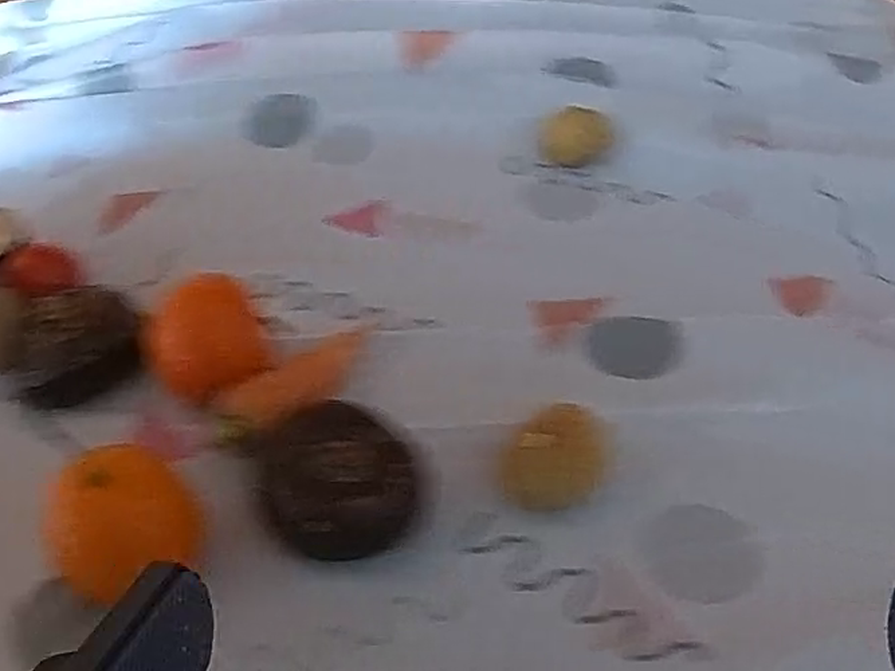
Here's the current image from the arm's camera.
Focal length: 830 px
the small carrot depth value = 209 mm
the yellow-green fruit at (554, 460) width, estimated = 26 mm
